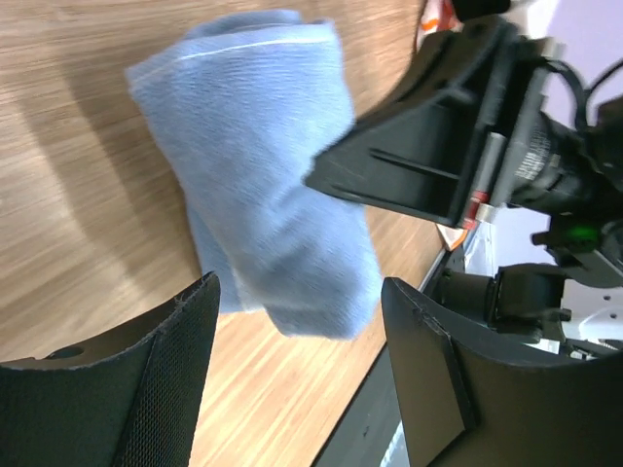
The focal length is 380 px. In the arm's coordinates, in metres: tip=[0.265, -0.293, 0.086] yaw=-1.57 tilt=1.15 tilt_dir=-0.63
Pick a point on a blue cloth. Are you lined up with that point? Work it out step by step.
Blue cloth: pixel (245, 99)
Spot straight below the gripper: (186, 267)
Error right in the picture: about -0.020 m (measured in the arm's xy plane; from this camera angle, the point appears right of the landing spot)
Error up in the picture: about 0.067 m
Picture right, in the arm's axes = (cos(yaw), sin(yaw)) = (cos(-1.57), sin(-1.57)) = (0.001, -1.000)
Picture up, in the arm's axes = (-sin(yaw), cos(yaw)) = (1.000, 0.001)
Move = error right * picture right + error up * picture up = -0.020 * (0.001, -1.000) + 0.067 * (1.000, 0.001) = (0.067, 0.020) m
Target = tip + move = (0.265, -0.293) + (0.067, 0.020) = (0.332, -0.273) m
Length of the move = sqrt(0.067^2 + 0.020^2) = 0.070 m
Lined up (within 0.02 m)? 0.070 >= 0.02, so no
